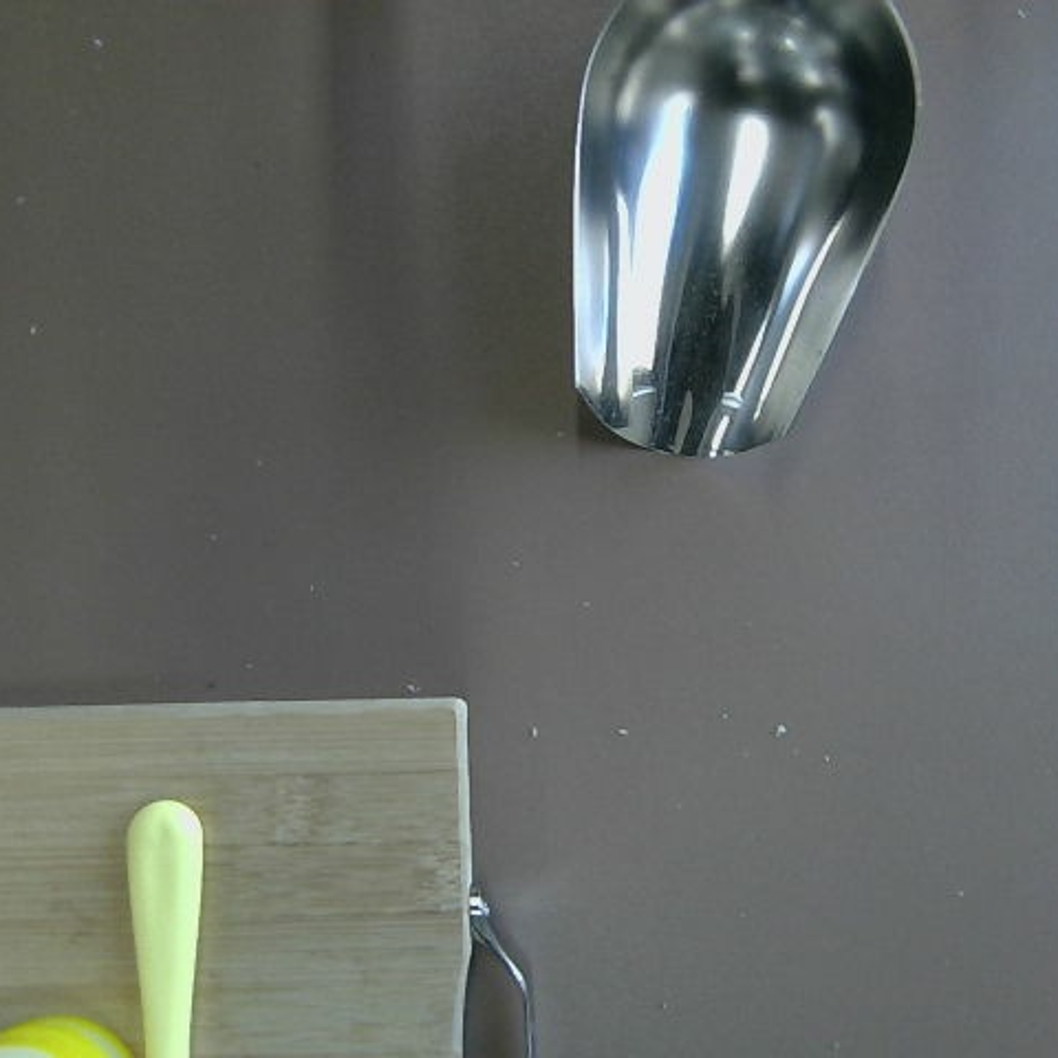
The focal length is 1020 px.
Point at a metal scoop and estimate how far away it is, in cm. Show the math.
Pixel: (748, 126)
Opposite edges: (577, 222), (879, 230)
Size in pixels = sqrt((879 - 577)^2 + (230 - 222)^2) = 302 px
Real size: about 9.2 cm
Distance from the camera = focal length * real size / size in pixels = 1020 * 9.2 / 302 = 31.1 cm
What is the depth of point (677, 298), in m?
0.315
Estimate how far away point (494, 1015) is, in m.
0.338
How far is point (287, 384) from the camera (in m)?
0.336
